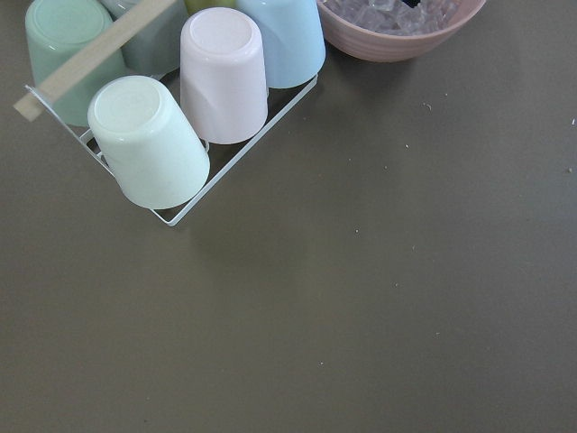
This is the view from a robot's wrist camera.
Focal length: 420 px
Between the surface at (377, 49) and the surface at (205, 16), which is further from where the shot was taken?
The surface at (377, 49).
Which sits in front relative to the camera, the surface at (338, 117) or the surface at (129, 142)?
The surface at (129, 142).
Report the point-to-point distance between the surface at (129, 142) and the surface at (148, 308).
18.9 centimetres.
